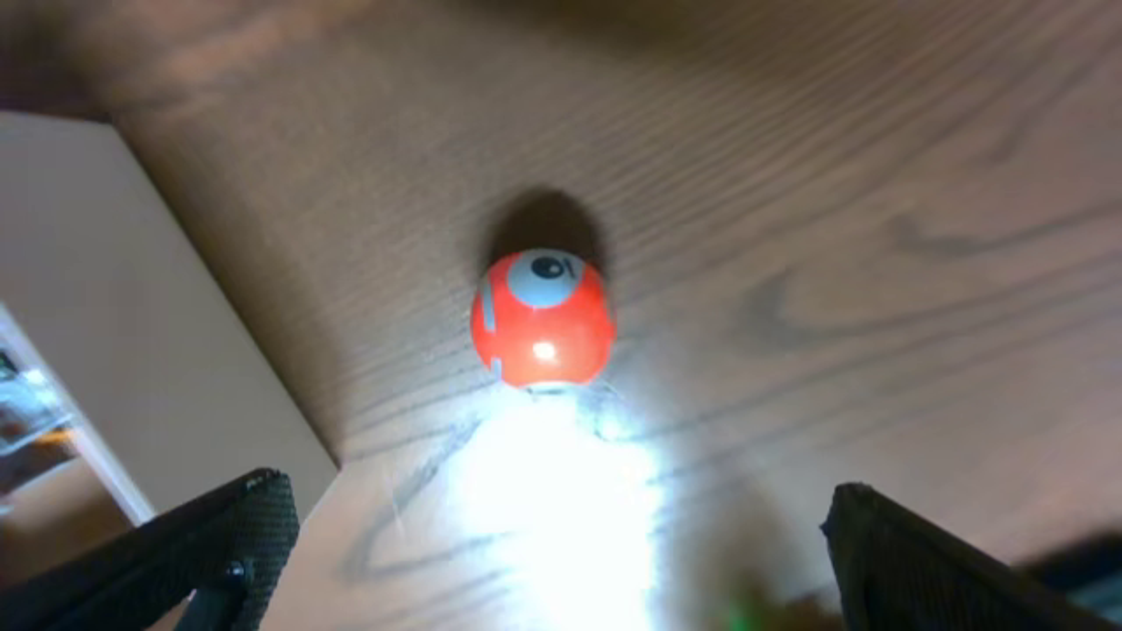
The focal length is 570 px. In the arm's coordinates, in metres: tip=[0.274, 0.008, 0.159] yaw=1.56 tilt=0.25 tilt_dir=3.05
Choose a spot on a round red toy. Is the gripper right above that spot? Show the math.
Round red toy: at (544, 326)
Where the gripper would land: (551, 351)
Offset right in the image: about -0.003 m
Offset up in the image: about 0.009 m
Image right, in the arm's axes = (cos(yaw), sin(yaw)) = (cos(1.56), sin(1.56)) = (0.011, 1.000)
Image up, in the arm's axes = (-sin(yaw), cos(yaw)) = (-1.000, 0.011)
Move = offset right * image right + offset up * image up = -0.003 * (0.011, 1.000) + 0.009 * (-1.000, 0.011) = (-0.009, -0.003) m
Goal = tip + move = (0.274, 0.008) + (-0.009, -0.003) = (0.265, 0.005) m
Distance to move = sqrt((-0.009)^2 + (-0.003)^2) = 0.009 m
Lined up (within 0.02 m)? 0.009 < 0.02, so yes
